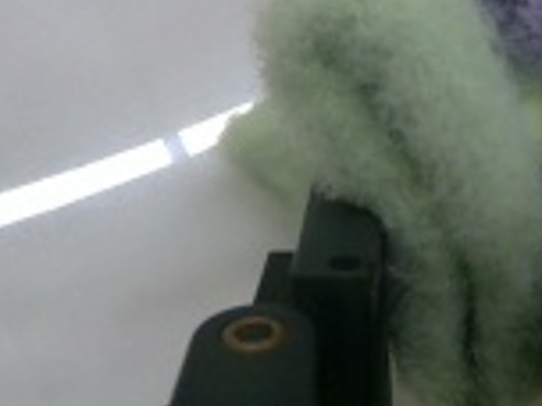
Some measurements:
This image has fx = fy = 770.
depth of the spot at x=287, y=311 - 2.9in.
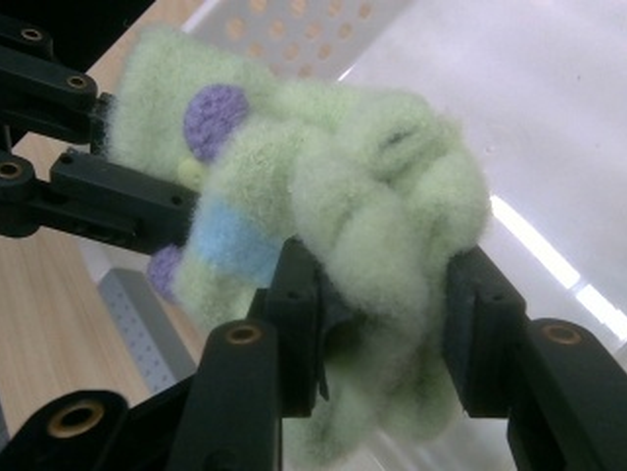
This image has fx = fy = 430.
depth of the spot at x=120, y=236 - 4.3in.
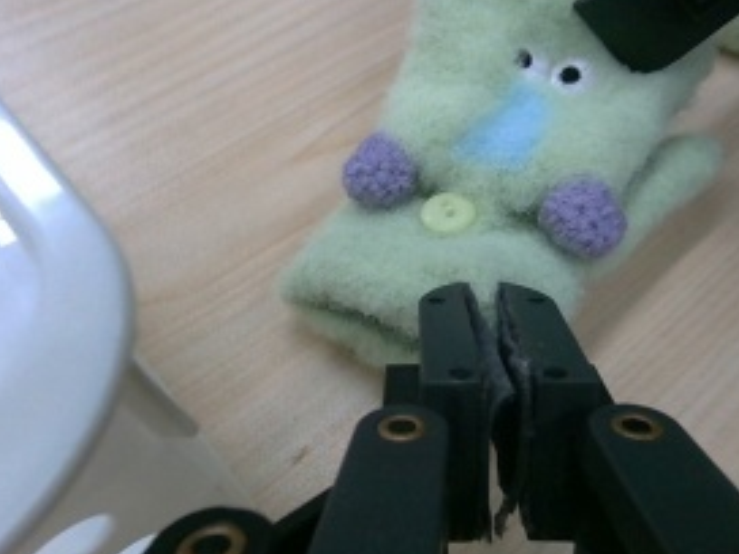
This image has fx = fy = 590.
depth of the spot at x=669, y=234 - 5.7in.
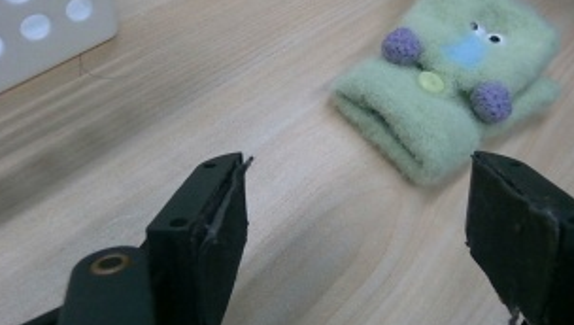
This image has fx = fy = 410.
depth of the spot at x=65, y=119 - 5.8in.
